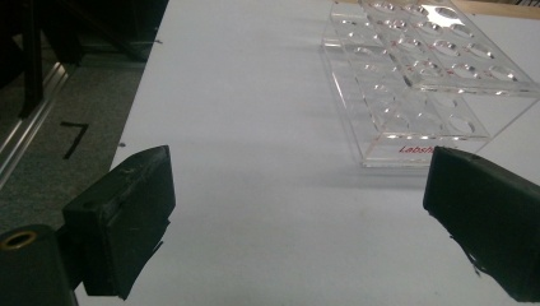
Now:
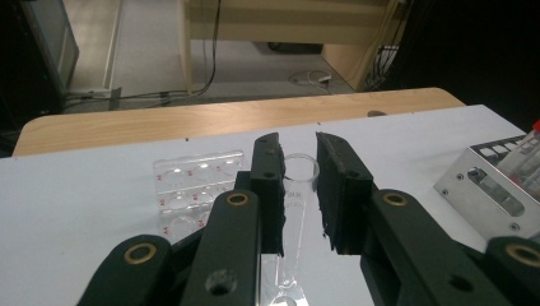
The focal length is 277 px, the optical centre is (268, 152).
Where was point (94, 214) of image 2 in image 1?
[263, 34]
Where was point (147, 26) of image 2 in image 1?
out of view
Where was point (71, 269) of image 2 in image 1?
[251, 62]
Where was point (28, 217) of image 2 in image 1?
[210, 24]
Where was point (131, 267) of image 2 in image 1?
on the gripper
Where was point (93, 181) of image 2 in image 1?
[257, 13]
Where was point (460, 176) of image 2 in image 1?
out of view
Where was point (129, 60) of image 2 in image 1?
out of view
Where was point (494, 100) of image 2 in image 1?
out of view
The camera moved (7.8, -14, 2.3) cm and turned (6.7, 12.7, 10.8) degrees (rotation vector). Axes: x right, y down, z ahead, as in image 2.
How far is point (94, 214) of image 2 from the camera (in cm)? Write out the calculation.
In image 1: (263, 34)
Lens distortion: small
Without the rotation = (263, 34) rotated by (-6.7, -12.7, -10.8) degrees = (183, 76)
Disparity in y = 76 - 214 = -138 px
Pixels from centre = 76 - 152 = -76 px
Depth = (focal length * move down - pixels from centre * move ahead) / disparity = (277 * (-14) - (-76) * 2.3) / (-138) = (-3878 - (-174.8)) / (-138) = -3703.2 / (-138) = 26.8 cm
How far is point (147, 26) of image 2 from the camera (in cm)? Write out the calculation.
In image 1: out of view, so can't triangulate
Estimated depth ≈ 226.0 cm
